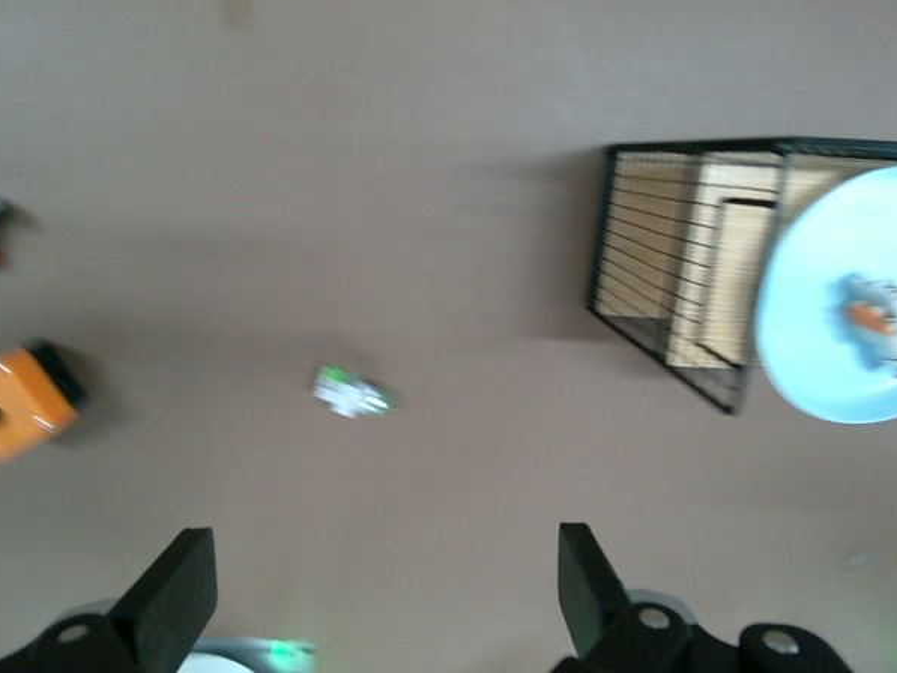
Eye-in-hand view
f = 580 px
what correction lines the end effector up with the plate at pixel (821, 329)? horizontal and vertical
Use centimetres.

Right: 29.3 centimetres; up: 3.2 centimetres.

In the left-right direction, how far is the button at pixel (873, 313) from the fingers in centimetres?

Right: 31.4 centimetres.

Measured only along the gripper's pointing direction, how far away from the fingertips is the plate at pixel (821, 329) in centimetres?

25.5 centimetres.

